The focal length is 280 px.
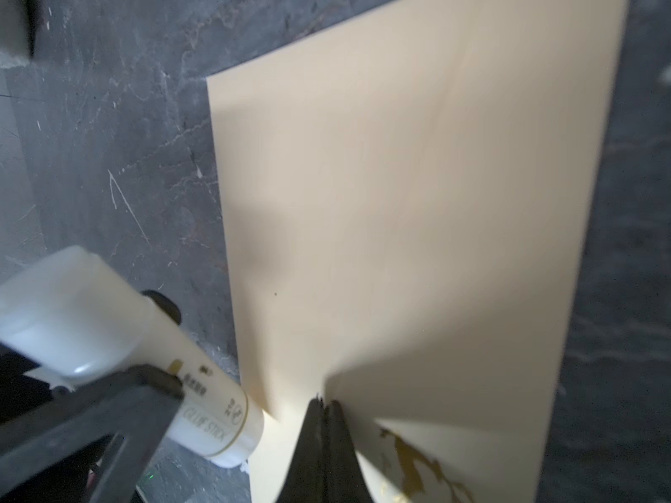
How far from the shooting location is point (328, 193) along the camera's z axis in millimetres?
81

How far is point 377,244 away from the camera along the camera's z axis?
0.075 m

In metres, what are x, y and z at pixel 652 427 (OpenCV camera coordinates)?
(0.055, 0.029, 0.051)

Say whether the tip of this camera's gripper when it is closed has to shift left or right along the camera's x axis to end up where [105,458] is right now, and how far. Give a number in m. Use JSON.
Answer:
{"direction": "left", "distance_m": 0.057}

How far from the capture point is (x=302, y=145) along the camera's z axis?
0.275 feet

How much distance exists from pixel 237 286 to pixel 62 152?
10.27 inches

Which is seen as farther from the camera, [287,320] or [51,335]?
[287,320]

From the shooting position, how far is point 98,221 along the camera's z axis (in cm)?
22.1

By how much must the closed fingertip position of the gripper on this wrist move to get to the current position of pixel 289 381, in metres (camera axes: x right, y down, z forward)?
(-0.014, -0.004, 0.013)

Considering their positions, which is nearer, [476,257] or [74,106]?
[476,257]

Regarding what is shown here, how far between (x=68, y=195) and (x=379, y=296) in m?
0.332

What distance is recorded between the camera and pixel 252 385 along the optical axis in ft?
0.411

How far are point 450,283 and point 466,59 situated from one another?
1.71 inches

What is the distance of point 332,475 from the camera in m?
0.063

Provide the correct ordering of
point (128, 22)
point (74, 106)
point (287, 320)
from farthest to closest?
point (74, 106), point (128, 22), point (287, 320)

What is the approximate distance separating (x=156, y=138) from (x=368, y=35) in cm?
12.0

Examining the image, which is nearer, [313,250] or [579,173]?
[579,173]

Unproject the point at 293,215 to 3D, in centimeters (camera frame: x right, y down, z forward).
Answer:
(-1.4, -1.1, 9.1)

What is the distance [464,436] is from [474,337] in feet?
0.083

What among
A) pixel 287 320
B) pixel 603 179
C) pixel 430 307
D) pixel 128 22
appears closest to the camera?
pixel 603 179

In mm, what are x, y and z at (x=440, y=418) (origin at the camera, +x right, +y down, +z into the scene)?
(27, 41, 74)

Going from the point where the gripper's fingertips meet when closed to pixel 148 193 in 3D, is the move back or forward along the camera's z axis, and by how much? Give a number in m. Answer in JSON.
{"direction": "forward", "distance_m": 0.061}

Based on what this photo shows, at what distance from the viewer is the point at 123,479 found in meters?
0.075

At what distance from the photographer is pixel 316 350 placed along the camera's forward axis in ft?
0.315

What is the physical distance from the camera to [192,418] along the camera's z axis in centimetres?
8.6

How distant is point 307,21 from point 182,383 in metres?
0.102

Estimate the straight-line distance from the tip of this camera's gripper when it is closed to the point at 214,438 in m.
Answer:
0.038
